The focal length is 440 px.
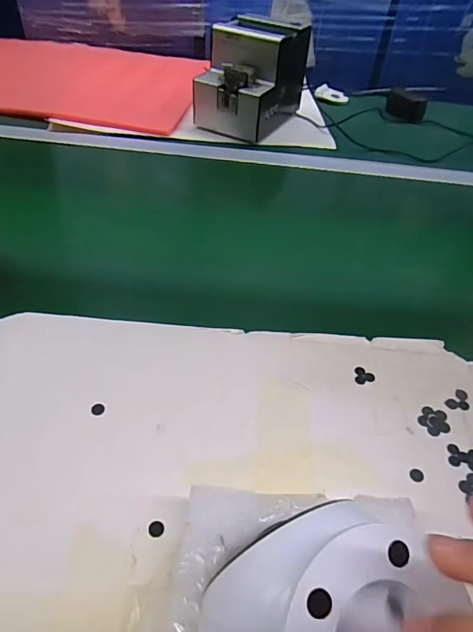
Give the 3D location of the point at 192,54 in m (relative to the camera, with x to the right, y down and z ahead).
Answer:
(-0.104, -0.611, 1.039)

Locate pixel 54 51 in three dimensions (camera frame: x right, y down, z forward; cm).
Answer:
(-40.4, -58.8, 98.5)

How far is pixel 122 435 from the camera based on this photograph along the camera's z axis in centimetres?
34.7

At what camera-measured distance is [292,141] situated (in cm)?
75.8

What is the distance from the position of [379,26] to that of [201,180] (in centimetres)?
53.5

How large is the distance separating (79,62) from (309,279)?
0.756 metres

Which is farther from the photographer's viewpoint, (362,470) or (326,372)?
(326,372)

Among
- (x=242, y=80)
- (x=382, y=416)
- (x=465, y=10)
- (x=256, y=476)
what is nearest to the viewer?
(x=256, y=476)

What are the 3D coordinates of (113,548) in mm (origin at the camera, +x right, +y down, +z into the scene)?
(-80, 152, 289)

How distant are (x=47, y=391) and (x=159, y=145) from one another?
550mm

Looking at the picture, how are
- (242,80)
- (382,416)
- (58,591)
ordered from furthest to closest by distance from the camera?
(242,80), (382,416), (58,591)

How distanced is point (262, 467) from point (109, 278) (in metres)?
1.019

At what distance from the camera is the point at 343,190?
118.3cm

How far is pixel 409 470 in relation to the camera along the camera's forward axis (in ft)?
1.131

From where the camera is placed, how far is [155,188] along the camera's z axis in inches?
47.47

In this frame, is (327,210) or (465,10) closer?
(465,10)

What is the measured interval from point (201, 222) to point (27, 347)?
2.889ft

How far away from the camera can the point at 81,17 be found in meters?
0.978

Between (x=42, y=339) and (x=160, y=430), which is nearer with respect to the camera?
(x=160, y=430)

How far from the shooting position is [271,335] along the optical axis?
428mm

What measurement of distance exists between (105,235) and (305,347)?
0.952 m

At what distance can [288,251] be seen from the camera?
1.220 m

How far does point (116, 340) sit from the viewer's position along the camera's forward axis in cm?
40.9
